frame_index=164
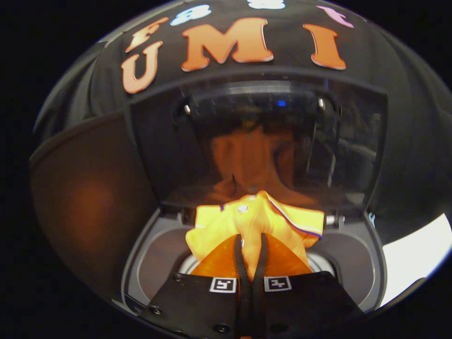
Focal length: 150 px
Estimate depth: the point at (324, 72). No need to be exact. 0.37 meters
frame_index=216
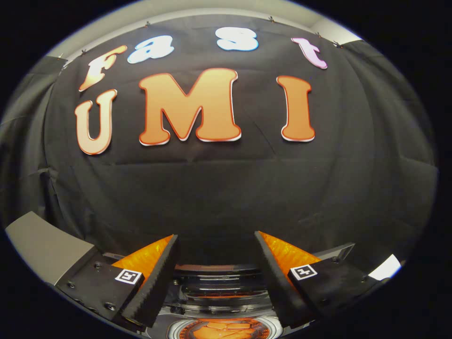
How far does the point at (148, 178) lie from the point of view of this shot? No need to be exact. 0.53 meters
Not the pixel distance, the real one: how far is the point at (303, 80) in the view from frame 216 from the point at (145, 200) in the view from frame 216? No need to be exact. 0.91 meters
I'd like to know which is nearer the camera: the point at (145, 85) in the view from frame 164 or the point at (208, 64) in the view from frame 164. the point at (208, 64) in the view from frame 164
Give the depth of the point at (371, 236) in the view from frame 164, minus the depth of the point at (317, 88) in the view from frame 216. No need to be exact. -0.37 meters
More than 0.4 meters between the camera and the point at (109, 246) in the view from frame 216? yes
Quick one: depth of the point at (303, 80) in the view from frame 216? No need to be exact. 0.49 meters
